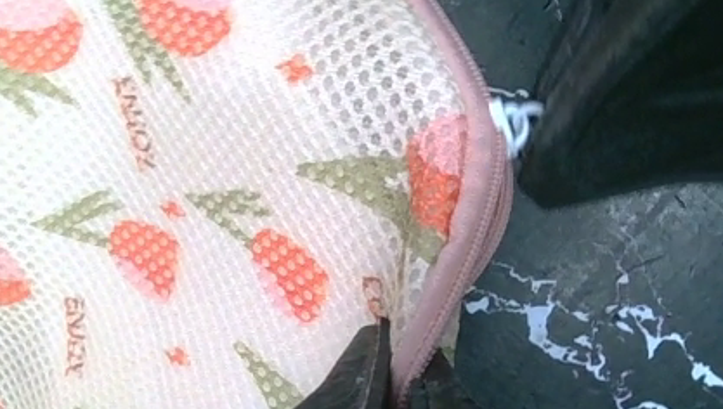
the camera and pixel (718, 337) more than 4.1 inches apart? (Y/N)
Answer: Y
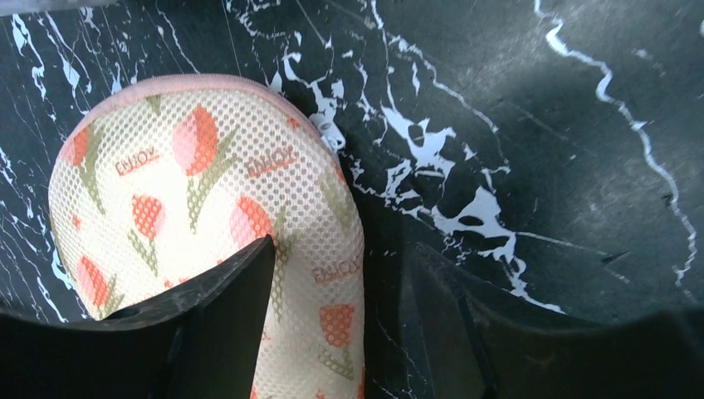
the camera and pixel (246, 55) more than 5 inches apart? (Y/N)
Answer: Y
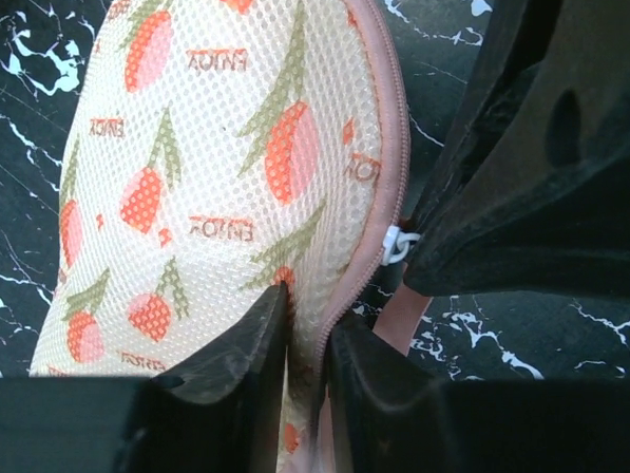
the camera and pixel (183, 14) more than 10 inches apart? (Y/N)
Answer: N
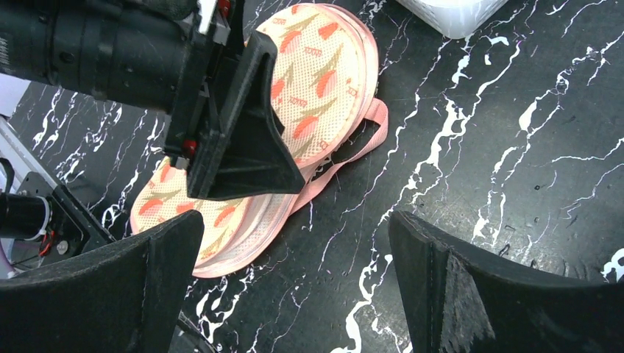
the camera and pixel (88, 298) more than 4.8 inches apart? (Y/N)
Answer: N
